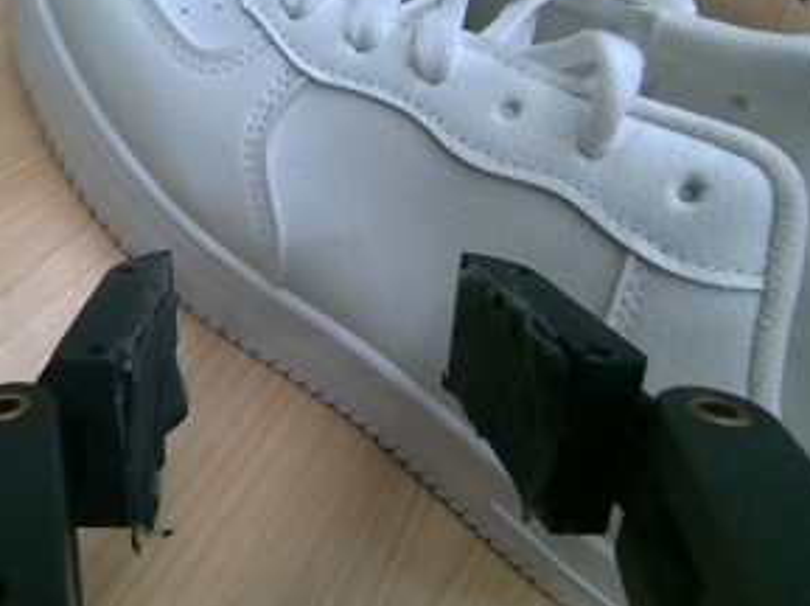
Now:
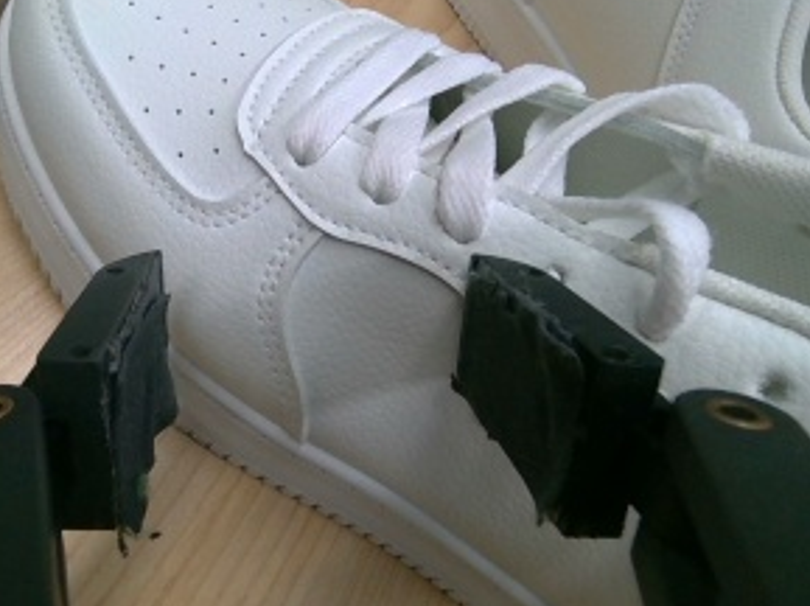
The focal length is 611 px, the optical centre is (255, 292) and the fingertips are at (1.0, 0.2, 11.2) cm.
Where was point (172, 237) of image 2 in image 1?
[172, 83]
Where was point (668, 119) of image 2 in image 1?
out of view
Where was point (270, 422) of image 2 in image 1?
[247, 265]
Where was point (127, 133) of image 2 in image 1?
out of view
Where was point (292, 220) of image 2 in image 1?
[282, 67]
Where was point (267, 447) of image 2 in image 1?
[246, 296]
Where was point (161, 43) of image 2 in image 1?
out of view
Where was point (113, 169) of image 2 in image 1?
[122, 21]
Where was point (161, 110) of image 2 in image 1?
out of view
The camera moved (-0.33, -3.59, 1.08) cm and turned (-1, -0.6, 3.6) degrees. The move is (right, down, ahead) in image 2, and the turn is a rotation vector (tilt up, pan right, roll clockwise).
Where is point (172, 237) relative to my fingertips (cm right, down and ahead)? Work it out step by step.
Match in image 1: (172, 83)
Lens distortion: small
With the camera's turn undone = (172, 83) rotated by (1, 0.6, -3.6) degrees = (165, 77)
Disparity in y = 77 - 237 = -160 px
Pixels from centre = 77 - 292 = -215 px
Depth = (focal length × move down - pixels from centre × move ahead) / disparity = (611 × (-3.59) - (-215) × 1.08) / (-160) = (-2193.49 - (-232.2)) / (-160) = -1961.29 / (-160) = 12.3 cm
Right of the camera = (x - centre x) × depth / focal length = (172 - 255) × 12.3 / 611 = -1.7 cm
Down from the camera = (y - centre y) × depth / focal length = (237 - 292) × 12.3 / 611 = -1.1 cm
Offset = (right, down, depth) - fingertips = (-1.7, -1.1, 12.3) - (1.0, 0.2, 11.2) = (-2.7, -1.3, 1.1) cm
If I closed now, would that point be between the fingertips? maybe
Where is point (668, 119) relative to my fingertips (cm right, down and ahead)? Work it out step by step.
Match in image 1: out of view, so can't triangulate
Depth by eye ≈ 11.3 cm
Right of the camera = (x - centre x) × depth / focal length = (668 - 255) × 11.3 / 611 = 7.6 cm
Down from the camera = (y - centre y) × depth / focal length = (119 - 292) × 11.3 / 611 = -3.2 cm
Offset = (right, down, depth) - fingertips = (7.6, -3.2, 11.3) - (1.0, 0.2, 11.2) = (6.6, -3.4, 0.1) cm
If I closed now, would that point be between the fingertips? no
